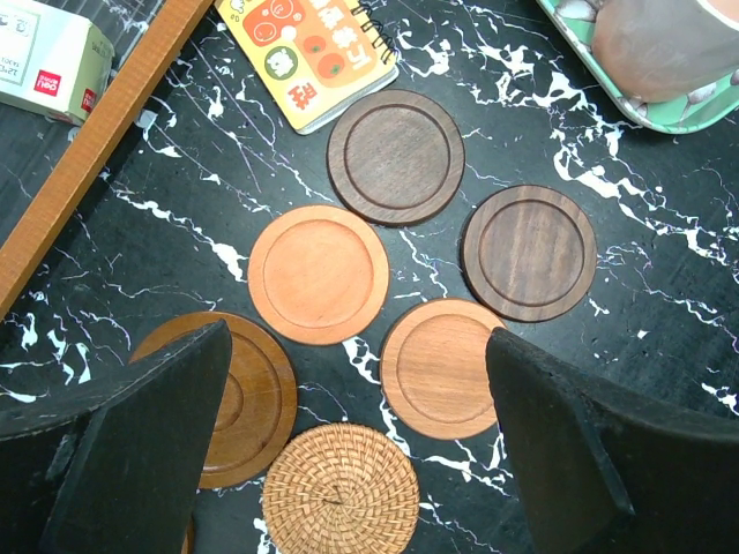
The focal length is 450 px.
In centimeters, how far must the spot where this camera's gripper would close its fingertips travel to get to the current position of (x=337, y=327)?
13.8

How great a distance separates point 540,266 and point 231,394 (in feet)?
0.700

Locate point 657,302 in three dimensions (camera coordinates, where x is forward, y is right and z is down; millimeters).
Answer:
(300, 198, 15)

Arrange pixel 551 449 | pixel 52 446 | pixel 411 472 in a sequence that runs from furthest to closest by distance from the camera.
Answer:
1. pixel 411 472
2. pixel 551 449
3. pixel 52 446

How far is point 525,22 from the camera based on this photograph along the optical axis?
12.00 inches

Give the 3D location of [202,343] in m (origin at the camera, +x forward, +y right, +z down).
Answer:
(0.125, -0.044, 0.017)

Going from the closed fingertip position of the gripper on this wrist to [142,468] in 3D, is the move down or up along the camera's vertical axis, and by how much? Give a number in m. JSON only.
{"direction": "down", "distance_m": 0.019}

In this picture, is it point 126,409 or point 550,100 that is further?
point 550,100

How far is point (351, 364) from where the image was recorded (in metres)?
0.293

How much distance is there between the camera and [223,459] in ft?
0.916

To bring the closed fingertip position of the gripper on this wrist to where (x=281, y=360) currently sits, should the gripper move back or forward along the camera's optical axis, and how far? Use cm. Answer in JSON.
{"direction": "forward", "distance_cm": 13.1}

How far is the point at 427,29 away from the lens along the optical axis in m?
0.303

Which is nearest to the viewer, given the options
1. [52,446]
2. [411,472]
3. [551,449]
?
[52,446]

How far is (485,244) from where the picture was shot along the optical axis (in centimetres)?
29.2

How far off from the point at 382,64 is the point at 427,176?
0.077m

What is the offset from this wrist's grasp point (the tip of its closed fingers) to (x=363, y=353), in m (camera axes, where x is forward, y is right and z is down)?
(0.144, 0.003, 0.029)

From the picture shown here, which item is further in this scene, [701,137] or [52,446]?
[701,137]

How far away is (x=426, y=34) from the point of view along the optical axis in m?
0.303

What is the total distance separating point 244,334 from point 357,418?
90 mm

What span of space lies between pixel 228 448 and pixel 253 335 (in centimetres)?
7.2

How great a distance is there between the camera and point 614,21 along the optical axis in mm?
269

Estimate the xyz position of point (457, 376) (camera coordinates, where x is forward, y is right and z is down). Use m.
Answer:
(0.288, 0.062, 0.062)

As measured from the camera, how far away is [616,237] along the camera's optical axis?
30.1cm

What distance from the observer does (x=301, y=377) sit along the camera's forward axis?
0.292 meters

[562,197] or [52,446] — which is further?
[562,197]

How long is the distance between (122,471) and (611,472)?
0.283 ft

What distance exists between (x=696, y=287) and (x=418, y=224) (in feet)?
0.633
